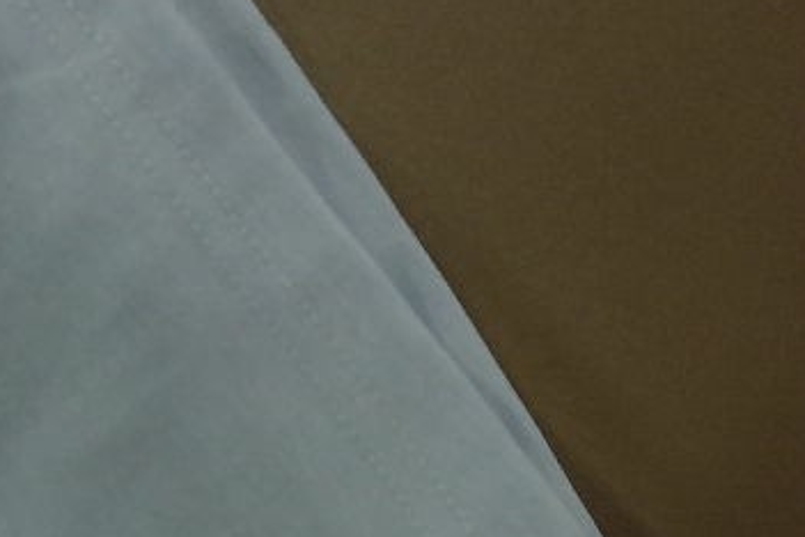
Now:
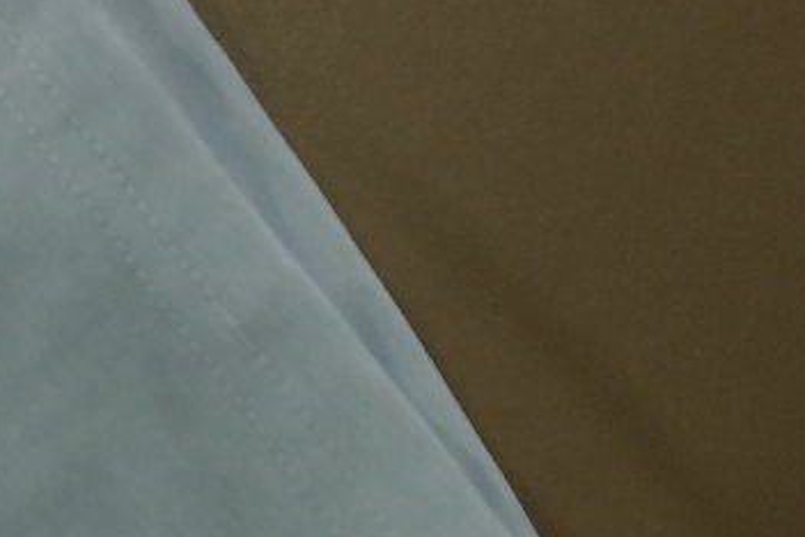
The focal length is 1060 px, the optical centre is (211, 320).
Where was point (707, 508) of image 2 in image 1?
[722, 450]
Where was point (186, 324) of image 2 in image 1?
[246, 285]
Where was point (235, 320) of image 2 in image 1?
[290, 281]
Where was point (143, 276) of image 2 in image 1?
[207, 242]
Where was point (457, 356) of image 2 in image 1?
[493, 313]
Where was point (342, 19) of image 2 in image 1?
[388, 6]
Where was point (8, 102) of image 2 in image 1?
[84, 85]
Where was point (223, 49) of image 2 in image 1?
[279, 34]
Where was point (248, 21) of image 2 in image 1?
[302, 9]
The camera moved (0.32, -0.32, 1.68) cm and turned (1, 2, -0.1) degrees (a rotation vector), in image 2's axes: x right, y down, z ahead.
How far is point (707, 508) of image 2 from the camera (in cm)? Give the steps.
Same point in image 1: (722, 450)
Lens distortion: small
With the camera's turn undone = (722, 450) rotated by (-1, -2, 0.1) degrees = (678, 467)
Shift in y = 467 - 508 = -41 px
Pixels from centre = 467 - 320 = 147 px
Depth = (focal length * move down - pixels from centre * move ahead) / shift = (1060 * (-0.32) - 147 * 1.68) / (-41) = (-339.2 - 246.96) / (-41) = -586.16 / (-41) = 14.3 cm
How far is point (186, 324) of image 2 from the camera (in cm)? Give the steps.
Same point in image 1: (246, 285)
Lens distortion: small
With the camera's turn undone = (246, 285) rotated by (-1, -2, 0.1) degrees = (209, 304)
Shift in x = 209 - 186 = 23 px
Pixels from centre = 209 - 211 = -2 px
Depth = (focal length * move right - pixels from centre * move ahead) / shift = (1060 * 0.32 - (-2) * 1.68) / 23 = (339.2 - (-3.36)) / 23 = 342.56 / 23 = 14.9 cm
